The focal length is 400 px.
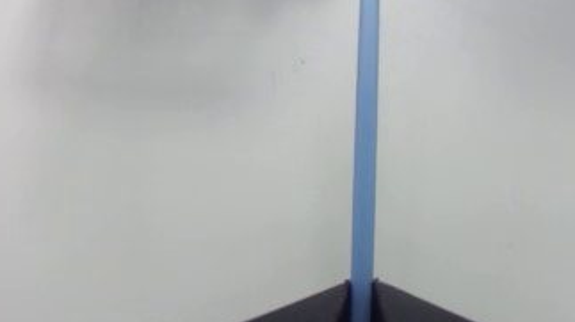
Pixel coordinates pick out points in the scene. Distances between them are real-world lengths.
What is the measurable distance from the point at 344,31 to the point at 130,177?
121 millimetres

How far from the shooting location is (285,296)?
170 mm

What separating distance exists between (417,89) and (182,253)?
128 millimetres

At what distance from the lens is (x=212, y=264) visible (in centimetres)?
17.7

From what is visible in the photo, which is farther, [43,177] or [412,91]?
[43,177]

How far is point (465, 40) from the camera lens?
16.1 centimetres

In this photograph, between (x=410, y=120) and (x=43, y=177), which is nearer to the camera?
(x=410, y=120)

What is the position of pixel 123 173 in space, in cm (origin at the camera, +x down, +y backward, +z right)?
(0.5, -18.9, -8.2)

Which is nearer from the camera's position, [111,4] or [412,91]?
[412,91]

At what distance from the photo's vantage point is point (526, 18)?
0.16 meters

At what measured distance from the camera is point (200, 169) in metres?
0.18

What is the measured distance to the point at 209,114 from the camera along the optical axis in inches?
7.14

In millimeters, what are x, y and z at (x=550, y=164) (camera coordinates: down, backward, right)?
(0, -150, 115)

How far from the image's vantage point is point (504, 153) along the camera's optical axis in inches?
6.10

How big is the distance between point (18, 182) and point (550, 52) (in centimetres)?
29.4

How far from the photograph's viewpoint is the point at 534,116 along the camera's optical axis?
153mm

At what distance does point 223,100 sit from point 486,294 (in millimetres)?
145

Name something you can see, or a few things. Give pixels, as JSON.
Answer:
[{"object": "blue stick", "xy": [364, 112]}]
